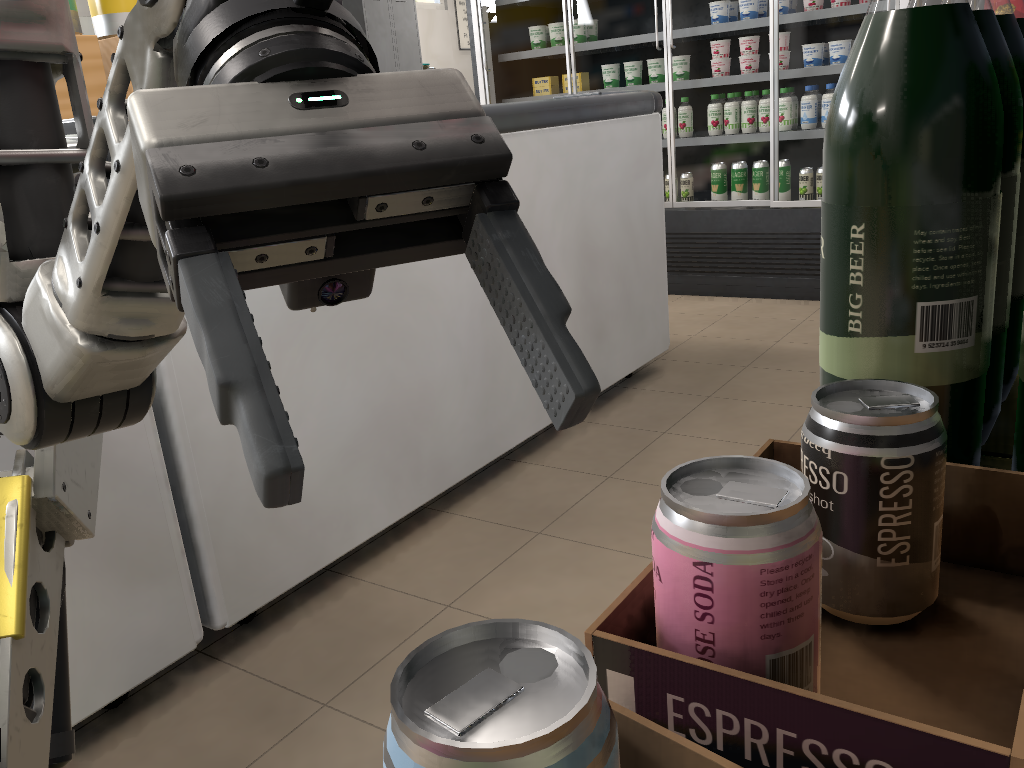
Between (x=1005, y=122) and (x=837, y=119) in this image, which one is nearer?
(x=837, y=119)

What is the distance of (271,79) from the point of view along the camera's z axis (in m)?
0.277

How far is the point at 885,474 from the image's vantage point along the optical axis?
323 millimetres

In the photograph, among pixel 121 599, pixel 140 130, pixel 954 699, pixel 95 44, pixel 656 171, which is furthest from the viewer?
pixel 95 44

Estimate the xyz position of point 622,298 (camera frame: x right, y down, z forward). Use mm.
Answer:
(306, -237, 2422)

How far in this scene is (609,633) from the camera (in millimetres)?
292

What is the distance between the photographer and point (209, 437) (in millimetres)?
1340

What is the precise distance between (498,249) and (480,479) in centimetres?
180.5

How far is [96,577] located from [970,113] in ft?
3.932

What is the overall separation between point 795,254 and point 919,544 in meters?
3.280

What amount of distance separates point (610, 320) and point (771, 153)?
1415mm

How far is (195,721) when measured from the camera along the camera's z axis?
1.302 metres

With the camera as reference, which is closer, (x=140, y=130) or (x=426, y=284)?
(x=140, y=130)

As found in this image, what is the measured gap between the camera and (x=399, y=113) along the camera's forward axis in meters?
0.284

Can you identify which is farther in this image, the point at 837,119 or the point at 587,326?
the point at 587,326

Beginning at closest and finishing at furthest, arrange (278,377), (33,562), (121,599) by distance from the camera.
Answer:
(33,562), (121,599), (278,377)

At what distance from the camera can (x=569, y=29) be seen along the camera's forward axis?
3.721 meters

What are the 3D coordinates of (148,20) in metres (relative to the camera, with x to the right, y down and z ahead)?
(-0.137, -0.137, 0.331)

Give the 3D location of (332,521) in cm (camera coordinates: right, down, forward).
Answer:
(-32.3, 24.8, 157.6)

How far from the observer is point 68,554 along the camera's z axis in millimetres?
1172

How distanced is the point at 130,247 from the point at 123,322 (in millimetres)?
44

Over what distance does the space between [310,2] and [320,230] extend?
0.076 meters

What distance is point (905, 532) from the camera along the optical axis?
0.330 meters
